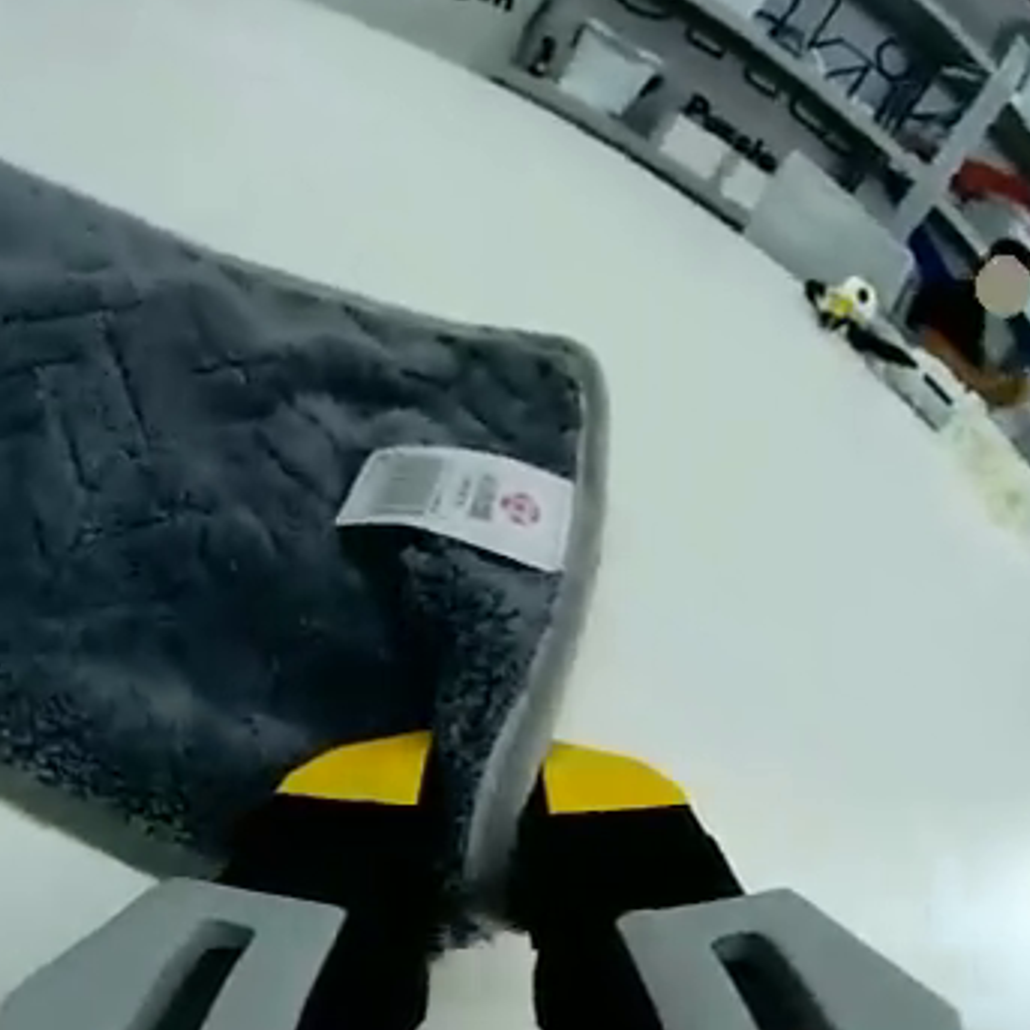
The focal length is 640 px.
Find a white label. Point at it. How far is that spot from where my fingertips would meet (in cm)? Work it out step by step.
Where the fingertips would meet: pixel (524, 710), depth ≈ 12.8 cm
White label: pixel (496, 502), depth ≈ 13.9 cm
Forward = object depth − fingertip depth = 13.9 − 12.8 = 1.1 cm
Right of the fingertips ≈ -0.6 cm
Down from the fingertips ≈ -4.4 cm
Straight-line distance = √(forward² + right² + down²) = √(1.1² + (-0.6)² + (-4.4)²) = 4.6 cm
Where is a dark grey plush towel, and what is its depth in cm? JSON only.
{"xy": [22, 448], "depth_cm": 12.1}
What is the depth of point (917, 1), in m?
1.339
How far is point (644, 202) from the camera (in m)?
0.711
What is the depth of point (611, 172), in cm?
74.8
